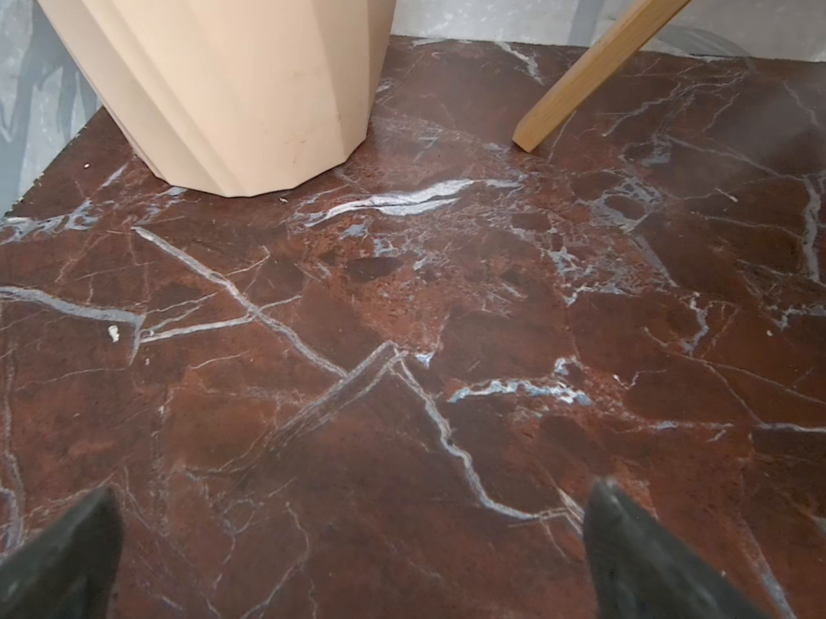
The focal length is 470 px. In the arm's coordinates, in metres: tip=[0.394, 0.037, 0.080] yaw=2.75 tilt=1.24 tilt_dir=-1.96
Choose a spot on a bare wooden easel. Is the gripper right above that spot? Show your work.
Bare wooden easel: pixel (622, 40)
Going straight down, the gripper lands at: (355, 587)
Offset right in the picture ≈ 0.135 m
Offset up in the picture ≈ 0.196 m
Picture right, in the arm's axes = (cos(yaw), sin(yaw)) = (cos(2.75), sin(2.75)) = (-0.924, 0.382)
Picture up, in the arm's axes = (-sin(yaw), cos(yaw)) = (-0.382, -0.924)
Move = offset right * picture right + offset up * picture up = 0.135 * (-0.924, 0.382) + 0.196 * (-0.382, -0.924) = (-0.200, -0.130) m
Goal = tip + move = (0.394, 0.037) + (-0.200, -0.130) = (0.194, -0.093) m
Distance to move = sqrt((-0.200)^2 + (-0.130)^2) = 0.239 m
Lined up (within 0.02 m)? 0.239 >= 0.02, so no
